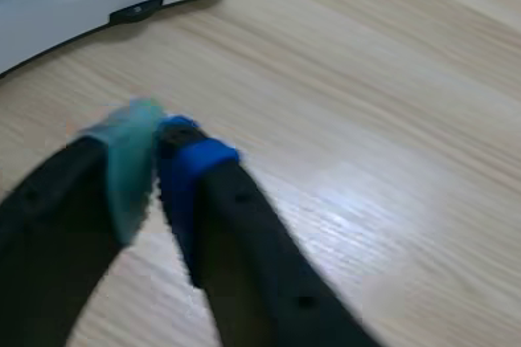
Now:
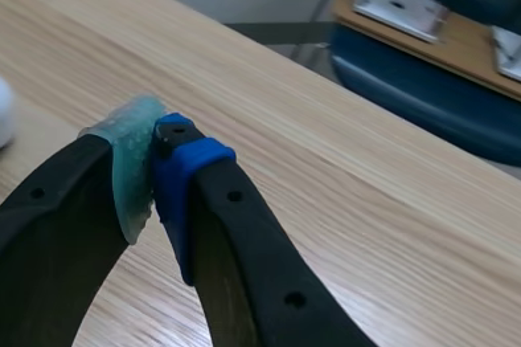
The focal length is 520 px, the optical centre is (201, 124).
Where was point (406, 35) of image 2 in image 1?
out of view
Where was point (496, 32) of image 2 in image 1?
out of view
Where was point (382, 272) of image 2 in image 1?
[499, 70]
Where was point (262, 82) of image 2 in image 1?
out of view
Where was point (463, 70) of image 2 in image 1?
out of view
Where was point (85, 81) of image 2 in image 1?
out of view
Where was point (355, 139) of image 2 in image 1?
out of view
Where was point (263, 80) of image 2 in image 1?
out of view
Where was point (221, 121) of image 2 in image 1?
out of view
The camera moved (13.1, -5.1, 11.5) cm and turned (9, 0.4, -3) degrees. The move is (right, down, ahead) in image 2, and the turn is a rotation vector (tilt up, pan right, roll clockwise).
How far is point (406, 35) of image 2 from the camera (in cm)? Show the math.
Same point in image 1: out of view, so can't triangulate
Depth ≈ 95.6 cm
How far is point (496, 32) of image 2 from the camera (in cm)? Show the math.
Same point in image 1: out of view, so can't triangulate
Depth ≈ 100.3 cm
